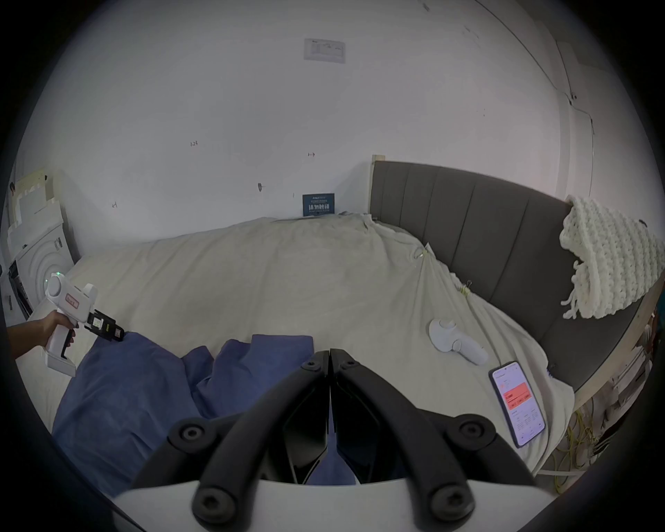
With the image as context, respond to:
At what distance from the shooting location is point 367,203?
43.99 inches

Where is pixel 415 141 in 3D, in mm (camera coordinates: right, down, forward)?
(505, -769, 988)

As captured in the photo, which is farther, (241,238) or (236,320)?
(241,238)

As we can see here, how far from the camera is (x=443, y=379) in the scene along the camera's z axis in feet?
0.833

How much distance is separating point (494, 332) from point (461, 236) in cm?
26.7

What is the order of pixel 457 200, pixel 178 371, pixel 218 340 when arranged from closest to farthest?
1. pixel 178 371
2. pixel 218 340
3. pixel 457 200

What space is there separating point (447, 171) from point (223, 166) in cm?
97.3

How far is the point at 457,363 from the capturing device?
0.275m

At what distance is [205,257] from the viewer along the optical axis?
587mm

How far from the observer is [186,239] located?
74.9cm

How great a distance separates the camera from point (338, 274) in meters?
0.502

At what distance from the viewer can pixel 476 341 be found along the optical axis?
301 millimetres

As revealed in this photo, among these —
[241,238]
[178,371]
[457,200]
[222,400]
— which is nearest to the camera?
[222,400]

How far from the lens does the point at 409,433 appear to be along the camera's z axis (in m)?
0.041

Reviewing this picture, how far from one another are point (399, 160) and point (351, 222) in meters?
0.563

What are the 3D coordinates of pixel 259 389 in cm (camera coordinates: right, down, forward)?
(-10.6, 17.8, 23.7)

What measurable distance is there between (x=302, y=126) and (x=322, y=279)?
815 millimetres

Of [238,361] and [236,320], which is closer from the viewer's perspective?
[238,361]

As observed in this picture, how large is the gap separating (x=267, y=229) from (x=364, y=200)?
1.959 ft

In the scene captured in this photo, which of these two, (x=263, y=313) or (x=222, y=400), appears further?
(x=263, y=313)

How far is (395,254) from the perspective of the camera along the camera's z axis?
589mm

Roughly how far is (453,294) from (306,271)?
1.233ft

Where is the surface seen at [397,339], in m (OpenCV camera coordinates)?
(0.116, 0.131, 0.325)
